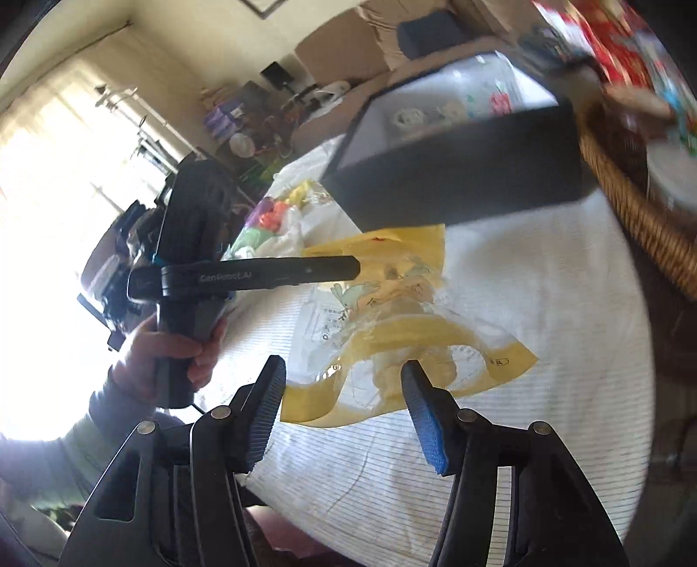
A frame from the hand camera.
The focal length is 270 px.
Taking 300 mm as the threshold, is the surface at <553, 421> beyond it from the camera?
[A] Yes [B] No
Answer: B
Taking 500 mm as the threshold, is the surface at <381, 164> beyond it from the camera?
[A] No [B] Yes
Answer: A
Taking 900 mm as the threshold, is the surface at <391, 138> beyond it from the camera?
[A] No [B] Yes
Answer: A
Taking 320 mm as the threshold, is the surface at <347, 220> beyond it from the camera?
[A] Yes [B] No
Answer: A
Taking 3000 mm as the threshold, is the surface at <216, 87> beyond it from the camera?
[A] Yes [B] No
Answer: B
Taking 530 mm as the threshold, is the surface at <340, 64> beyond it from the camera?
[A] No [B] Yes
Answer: B
